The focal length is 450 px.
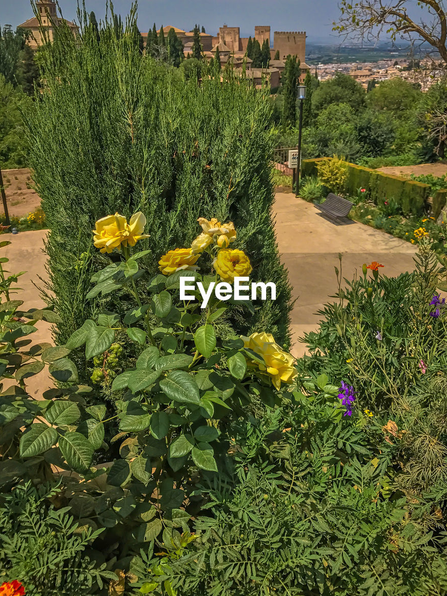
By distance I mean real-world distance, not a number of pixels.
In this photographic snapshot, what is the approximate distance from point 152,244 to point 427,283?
1432 mm

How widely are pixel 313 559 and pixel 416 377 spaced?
85 centimetres

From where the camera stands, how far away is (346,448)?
47.3 inches

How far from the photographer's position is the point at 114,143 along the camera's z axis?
2529 mm

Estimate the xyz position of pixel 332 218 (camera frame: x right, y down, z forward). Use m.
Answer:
(2.55, -1.86, 10.44)

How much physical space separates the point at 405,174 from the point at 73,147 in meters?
11.4

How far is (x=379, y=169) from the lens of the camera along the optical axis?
1299cm

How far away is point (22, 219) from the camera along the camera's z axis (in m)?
11.3

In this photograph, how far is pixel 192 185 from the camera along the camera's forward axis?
2587 millimetres

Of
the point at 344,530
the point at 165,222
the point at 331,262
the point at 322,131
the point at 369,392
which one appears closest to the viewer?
the point at 344,530

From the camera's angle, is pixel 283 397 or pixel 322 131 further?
pixel 322 131

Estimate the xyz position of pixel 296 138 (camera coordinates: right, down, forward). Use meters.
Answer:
(2.82, -6.12, 17.20)

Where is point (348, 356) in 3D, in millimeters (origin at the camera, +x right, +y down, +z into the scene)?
(486, 226, 1760)

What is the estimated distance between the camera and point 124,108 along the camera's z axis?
2.50 meters

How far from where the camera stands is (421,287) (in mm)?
1773

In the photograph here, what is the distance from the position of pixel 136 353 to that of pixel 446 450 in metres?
1.71

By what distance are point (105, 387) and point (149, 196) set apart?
109cm

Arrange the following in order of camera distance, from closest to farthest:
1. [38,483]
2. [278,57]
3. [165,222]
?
[38,483] < [165,222] < [278,57]

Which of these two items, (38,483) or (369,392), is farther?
(369,392)

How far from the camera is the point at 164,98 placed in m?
2.69

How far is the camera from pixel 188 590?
3.34 ft

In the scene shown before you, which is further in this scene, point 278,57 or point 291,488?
point 278,57

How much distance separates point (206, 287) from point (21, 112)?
2517mm
